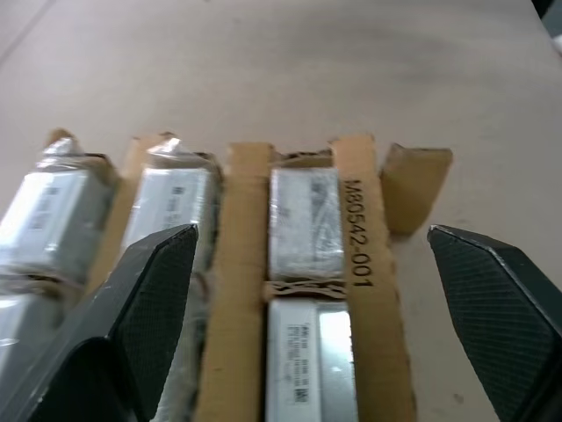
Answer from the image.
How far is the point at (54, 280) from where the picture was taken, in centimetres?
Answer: about 10.6 centimetres
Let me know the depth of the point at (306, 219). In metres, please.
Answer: about 0.110 metres
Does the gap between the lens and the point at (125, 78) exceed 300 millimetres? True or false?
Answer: false
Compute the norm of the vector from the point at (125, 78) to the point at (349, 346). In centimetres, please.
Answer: about 20.4 centimetres
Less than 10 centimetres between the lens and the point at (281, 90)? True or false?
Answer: false
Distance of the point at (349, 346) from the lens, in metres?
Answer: about 0.092 metres
